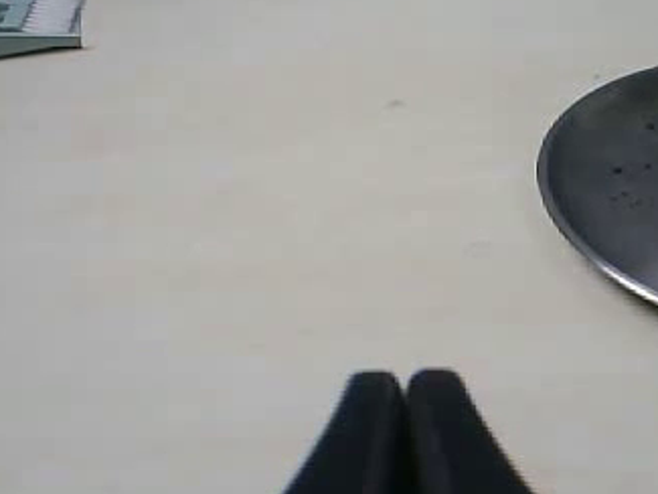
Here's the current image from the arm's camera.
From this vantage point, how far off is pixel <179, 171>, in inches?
Approx. 19.1 inches.
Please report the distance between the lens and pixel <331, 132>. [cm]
Approx. 49.7 centimetres.
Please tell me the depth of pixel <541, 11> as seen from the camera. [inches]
Approx. 22.8 inches.
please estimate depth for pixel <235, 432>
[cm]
Approx. 35.2 centimetres.
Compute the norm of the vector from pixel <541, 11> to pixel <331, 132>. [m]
Approx. 0.171 metres.
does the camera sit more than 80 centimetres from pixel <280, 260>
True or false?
False.
